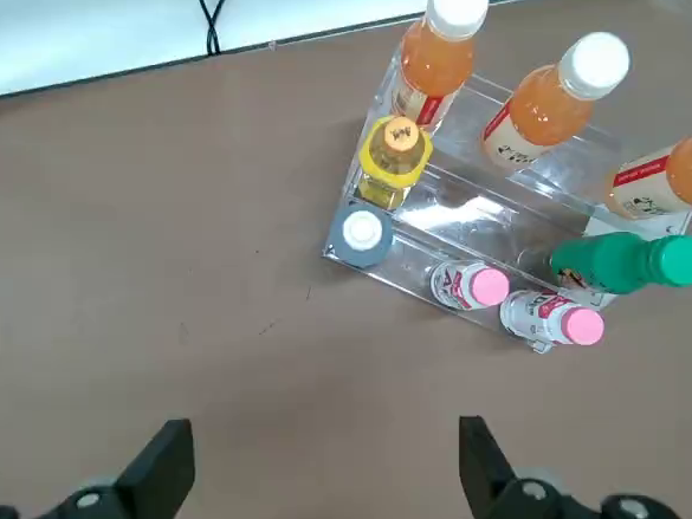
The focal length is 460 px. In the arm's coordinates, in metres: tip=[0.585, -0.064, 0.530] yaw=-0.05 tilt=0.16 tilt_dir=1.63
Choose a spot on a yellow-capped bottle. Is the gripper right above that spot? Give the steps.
Yellow-capped bottle: pixel (396, 149)
Spot straight below the gripper: (357, 313)
Error right in the picture ≈ 0.038 m
Error up in the picture ≈ 0.155 m
Picture right, in the arm's axes = (cos(yaw), sin(yaw)) = (cos(-0.05), sin(-0.05)) = (0.999, -0.050)
Picture up, in the arm's axes = (-sin(yaw), cos(yaw)) = (0.050, 0.999)
Move = error right × picture right + error up × picture up = 0.038 × (0.999, -0.050) + 0.155 × (0.050, 0.999) = (0.046, 0.153) m
Goal = tip + move = (0.585, -0.064) + (0.046, 0.153) = (0.631, 0.089) m
Distance to move = √(0.046² + 0.153²) = 0.160 m
Lined up (within 0.02 m)? 0.160 ≥ 0.02, so no
